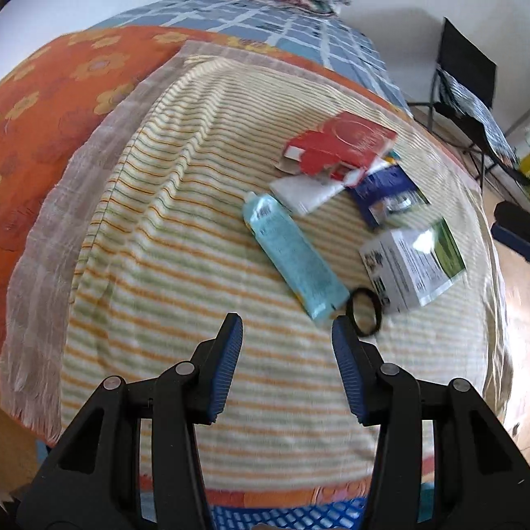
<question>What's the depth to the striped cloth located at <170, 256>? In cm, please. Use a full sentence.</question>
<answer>The striped cloth located at <170, 256> appears at a camera distance of 15.3 cm.</answer>
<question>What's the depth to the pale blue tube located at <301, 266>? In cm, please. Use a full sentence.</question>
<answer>The pale blue tube located at <301, 266> appears at a camera distance of 17.9 cm.</answer>
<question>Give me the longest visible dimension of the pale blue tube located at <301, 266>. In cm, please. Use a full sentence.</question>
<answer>The object referred to as the pale blue tube located at <301, 266> is roughly 10.5 cm long.</answer>
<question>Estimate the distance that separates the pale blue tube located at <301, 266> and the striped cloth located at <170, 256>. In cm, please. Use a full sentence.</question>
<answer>Measured in 3D, the distance from the pale blue tube located at <301, 266> to the striped cloth located at <170, 256> is 9.1 cm.</answer>
